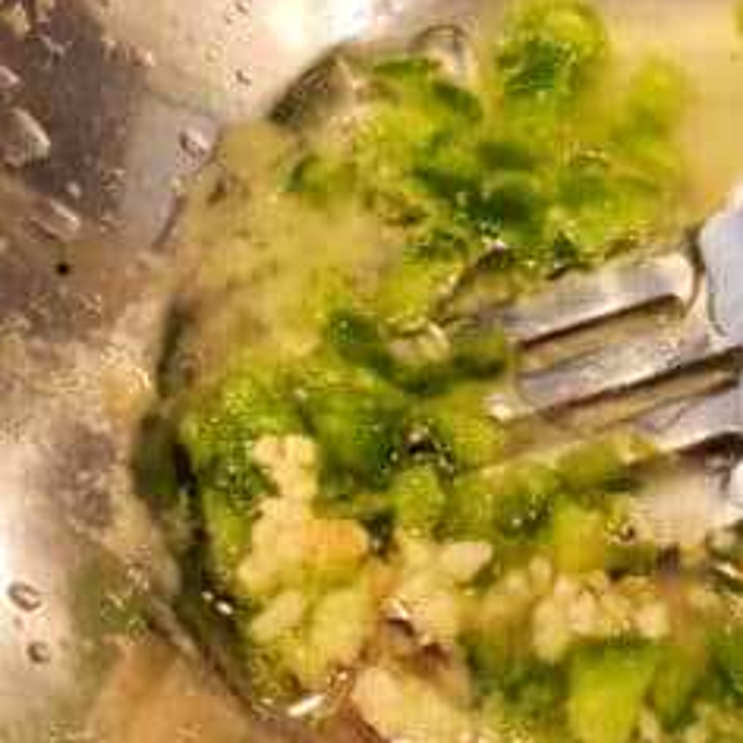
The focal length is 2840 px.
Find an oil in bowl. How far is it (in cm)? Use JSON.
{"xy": [565, 536], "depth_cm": 24.6}
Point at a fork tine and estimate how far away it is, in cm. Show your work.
Position in the image: (624, 363)
Opposite edges: (521, 398), (725, 335)
Apparent size = sqrt((725 - 521)^2 + (398 - 335)^2) = 214 px
Actual size ≈ 1.9 cm
Depth = focal length * actual size / apparent size = 2840 * 1.9 / 214 = 25.2 cm
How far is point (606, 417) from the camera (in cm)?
25.2
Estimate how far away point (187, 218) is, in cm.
26.8
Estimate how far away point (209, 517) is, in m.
0.25
